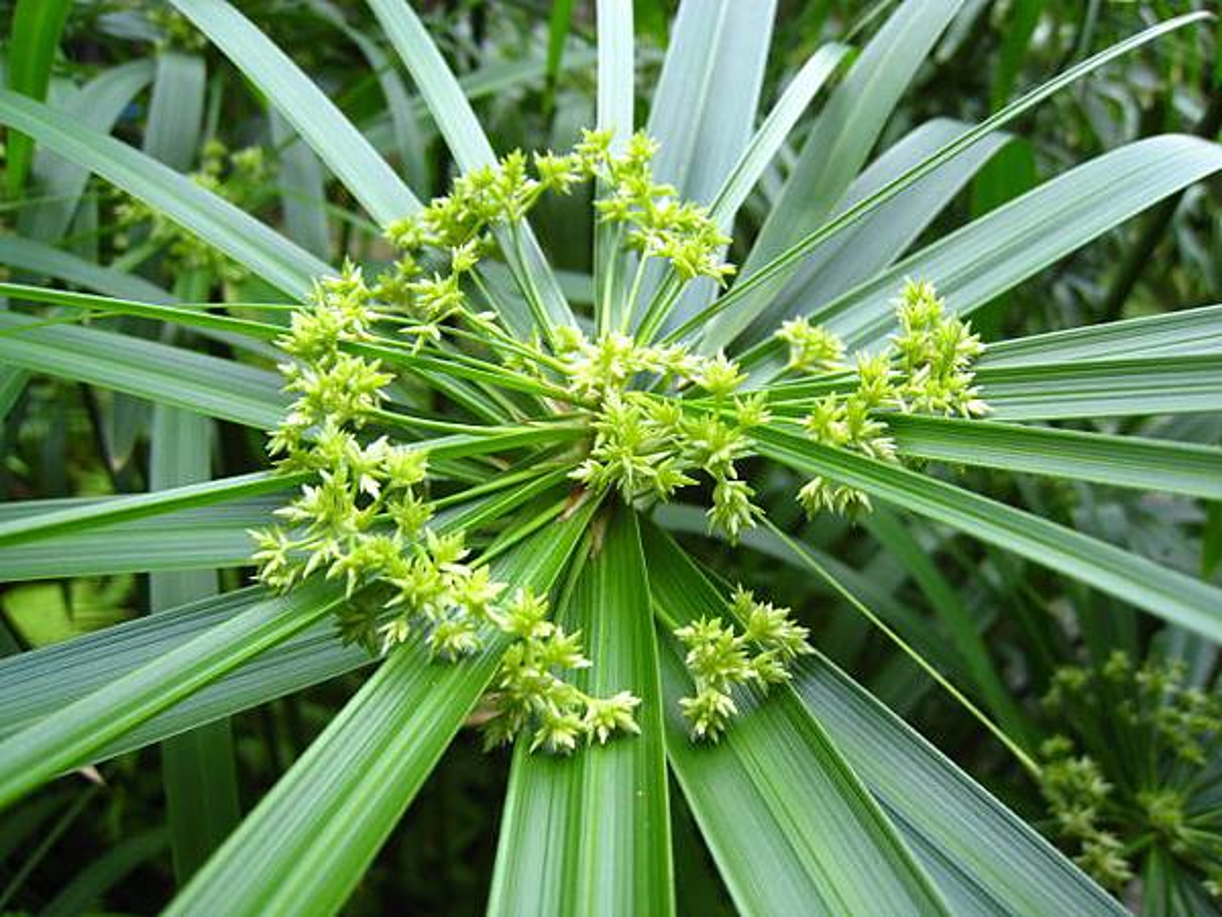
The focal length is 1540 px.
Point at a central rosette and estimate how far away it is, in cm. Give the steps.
Position in the image: (557, 426)
Edge pixels: (257, 536), (978, 347)
Size in the image = √((978 − 257)² + (536 − 347)²) = 745 px
Physical size ≈ 7.7 cm
Distance from the camera = focal length × physical size / size in the image = 1540 × 7.7 / 745 = 15.9 cm
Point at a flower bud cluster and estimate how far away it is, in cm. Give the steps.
Position in the image: (400, 538)
Edge pixels: (278, 343), (559, 750)
Size in the image = √((559 − 278)² + (750 − 343)²) = 495 px
Physical size ≈ 4.7 cm
Distance from the camera = focal length × physical size / size in the image = 1540 × 4.7 / 495 = 14.6 cm
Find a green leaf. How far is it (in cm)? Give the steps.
Position in the image: (917, 172)
Edge pixels: (669, 335), (1202, 13)
Size in the image = √((1202 − 669)² + (335 − 13)²) = 623 px
Physical size ≈ 6.8 cm
Distance from the camera = focal length × physical size / size in the image = 1540 × 6.8 / 623 = 16.8 cm
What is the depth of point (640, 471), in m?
0.156
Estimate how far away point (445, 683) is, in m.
0.144
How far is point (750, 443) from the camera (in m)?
0.152
